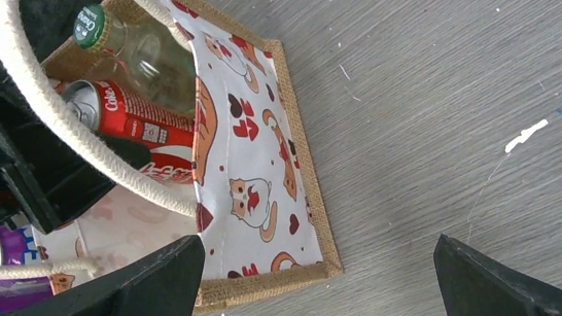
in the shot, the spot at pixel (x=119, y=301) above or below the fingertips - Below.
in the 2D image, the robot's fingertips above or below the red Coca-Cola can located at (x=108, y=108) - Below.
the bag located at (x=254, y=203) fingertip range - 4.5 in.
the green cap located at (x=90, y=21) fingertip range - 7.7 in.
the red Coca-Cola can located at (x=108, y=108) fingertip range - 8.1 in.
